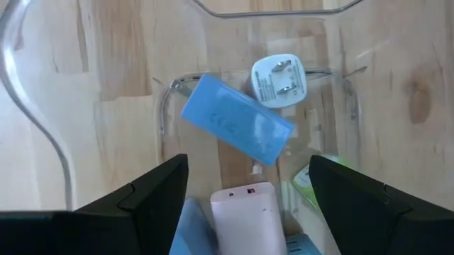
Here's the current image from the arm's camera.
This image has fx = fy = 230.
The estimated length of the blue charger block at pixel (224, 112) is 5.6 cm.
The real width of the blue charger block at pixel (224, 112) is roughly 2.6 cm.
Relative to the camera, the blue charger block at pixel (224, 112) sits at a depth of 12.1 cm.
